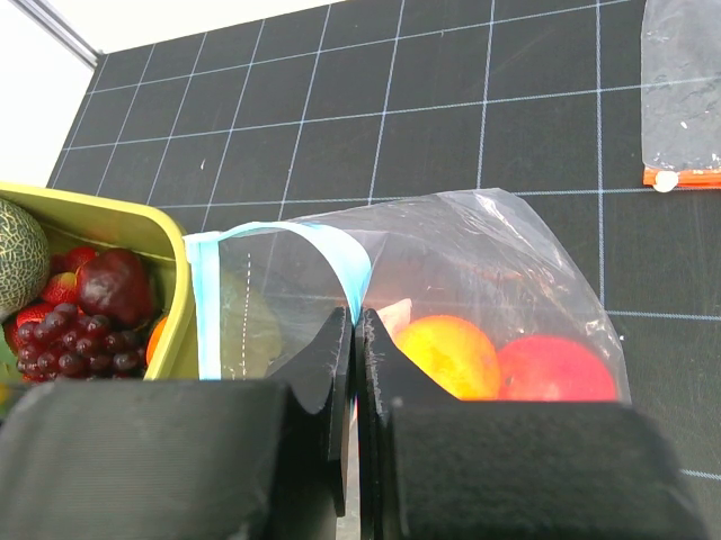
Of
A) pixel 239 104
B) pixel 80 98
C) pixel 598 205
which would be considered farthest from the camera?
pixel 80 98

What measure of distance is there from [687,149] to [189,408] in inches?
17.64

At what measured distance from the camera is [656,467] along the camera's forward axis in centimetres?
3.1

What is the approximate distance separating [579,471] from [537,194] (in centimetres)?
40.0

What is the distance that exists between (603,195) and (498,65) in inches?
7.19

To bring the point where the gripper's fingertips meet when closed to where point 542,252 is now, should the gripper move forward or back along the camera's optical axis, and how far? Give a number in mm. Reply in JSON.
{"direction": "forward", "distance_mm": 222}

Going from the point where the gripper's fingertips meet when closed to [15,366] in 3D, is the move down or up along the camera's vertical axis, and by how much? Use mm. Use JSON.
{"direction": "down", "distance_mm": 80}

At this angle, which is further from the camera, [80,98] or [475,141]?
[80,98]

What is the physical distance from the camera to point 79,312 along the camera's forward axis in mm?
415

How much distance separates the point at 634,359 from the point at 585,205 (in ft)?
0.438

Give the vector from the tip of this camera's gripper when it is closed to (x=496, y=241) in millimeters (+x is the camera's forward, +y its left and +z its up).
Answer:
(236, -120, 43)

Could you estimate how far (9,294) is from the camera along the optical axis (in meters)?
0.403

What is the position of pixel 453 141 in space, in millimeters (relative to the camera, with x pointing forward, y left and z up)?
(445, -92, 130)

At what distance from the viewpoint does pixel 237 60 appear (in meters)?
0.612

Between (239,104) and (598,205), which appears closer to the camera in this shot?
(598,205)

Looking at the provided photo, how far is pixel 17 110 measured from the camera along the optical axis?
66.8 cm

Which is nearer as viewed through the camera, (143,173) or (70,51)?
(143,173)

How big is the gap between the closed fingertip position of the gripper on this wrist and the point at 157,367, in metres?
0.176

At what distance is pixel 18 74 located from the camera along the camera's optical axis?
668 mm

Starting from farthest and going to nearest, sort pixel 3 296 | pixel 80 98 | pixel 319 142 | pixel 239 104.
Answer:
pixel 80 98, pixel 239 104, pixel 319 142, pixel 3 296

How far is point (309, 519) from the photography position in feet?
0.203

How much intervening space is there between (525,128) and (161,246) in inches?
14.15

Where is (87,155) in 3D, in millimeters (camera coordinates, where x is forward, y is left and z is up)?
(656, 413, 171)

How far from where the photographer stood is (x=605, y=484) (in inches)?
1.19

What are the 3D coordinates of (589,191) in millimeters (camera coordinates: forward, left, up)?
(380, -198, 67)

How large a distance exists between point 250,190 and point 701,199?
1.434ft

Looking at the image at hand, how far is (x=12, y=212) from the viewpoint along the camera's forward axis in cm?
40.3
